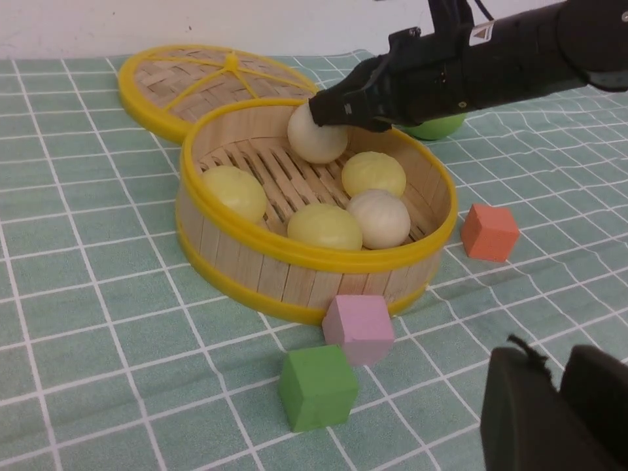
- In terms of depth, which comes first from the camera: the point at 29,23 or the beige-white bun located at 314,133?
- The nearer one is the beige-white bun located at 314,133.
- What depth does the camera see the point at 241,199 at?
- Close to 41.9cm.
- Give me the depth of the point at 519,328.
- Around 45.2cm.
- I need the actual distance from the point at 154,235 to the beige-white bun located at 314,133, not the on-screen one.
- Roughly 16.0cm in a straight line.
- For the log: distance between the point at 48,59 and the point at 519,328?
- That's roughly 54.3cm.
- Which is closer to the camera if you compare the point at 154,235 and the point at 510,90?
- That's the point at 510,90.
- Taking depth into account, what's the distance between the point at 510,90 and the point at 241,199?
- Roughly 19.6cm in a straight line.
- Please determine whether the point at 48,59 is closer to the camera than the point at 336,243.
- No.
